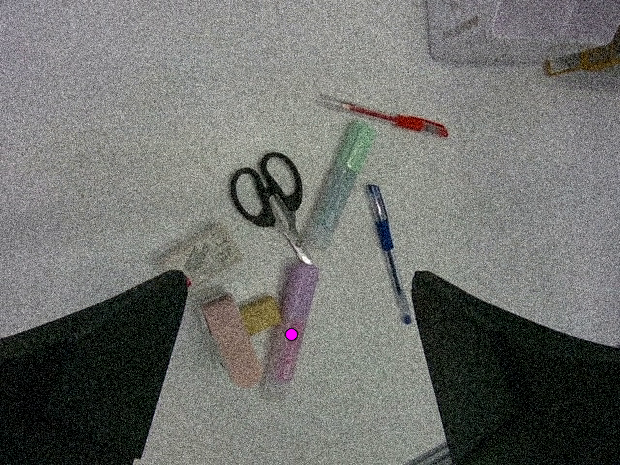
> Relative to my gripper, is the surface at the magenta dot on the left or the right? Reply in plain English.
Compared with the jaws, the surface at the magenta dot is off to the left.
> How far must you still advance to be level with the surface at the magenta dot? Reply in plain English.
The gripper's remaining advance to be level with the surface at the magenta dot is 5 cm.
